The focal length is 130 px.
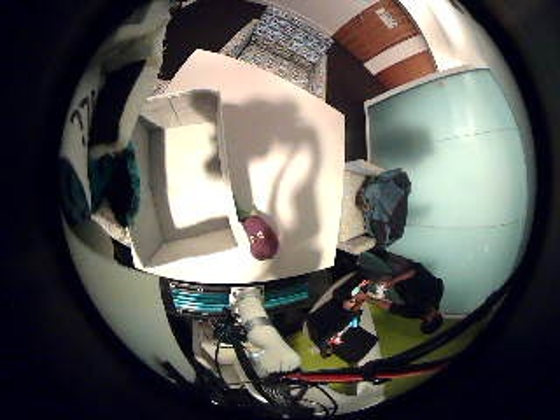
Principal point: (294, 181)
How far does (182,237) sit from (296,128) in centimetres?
53.4

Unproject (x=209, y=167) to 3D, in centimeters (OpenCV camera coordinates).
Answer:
(-24.5, -3.2, 32.2)

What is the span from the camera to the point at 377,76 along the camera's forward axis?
3209mm

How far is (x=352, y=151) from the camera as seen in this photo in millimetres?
2014

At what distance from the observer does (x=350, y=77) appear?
8.099ft

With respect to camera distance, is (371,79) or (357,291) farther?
(371,79)

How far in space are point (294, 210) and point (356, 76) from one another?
385.8 cm

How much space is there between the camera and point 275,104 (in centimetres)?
46.2

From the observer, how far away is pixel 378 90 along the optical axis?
325.8 cm

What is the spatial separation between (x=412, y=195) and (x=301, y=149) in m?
1.955

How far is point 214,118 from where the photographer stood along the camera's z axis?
30.9 centimetres

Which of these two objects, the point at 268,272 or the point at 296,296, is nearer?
the point at 268,272

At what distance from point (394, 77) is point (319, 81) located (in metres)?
4.367

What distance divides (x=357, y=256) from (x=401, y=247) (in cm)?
70.0

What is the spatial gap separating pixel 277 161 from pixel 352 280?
1.313 meters

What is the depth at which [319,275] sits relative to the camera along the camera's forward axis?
1.416 meters

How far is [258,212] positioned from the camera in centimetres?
39.9

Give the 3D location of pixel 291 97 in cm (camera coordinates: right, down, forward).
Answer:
(-2.2, -34.8, 50.3)

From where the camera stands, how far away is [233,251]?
1.130 feet

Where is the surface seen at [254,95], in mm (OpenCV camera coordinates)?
(-155, -306, 418)

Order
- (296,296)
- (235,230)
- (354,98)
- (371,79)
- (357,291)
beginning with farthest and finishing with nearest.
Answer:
(371,79), (354,98), (357,291), (296,296), (235,230)

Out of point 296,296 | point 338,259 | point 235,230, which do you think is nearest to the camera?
point 235,230

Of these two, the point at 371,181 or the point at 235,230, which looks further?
the point at 371,181
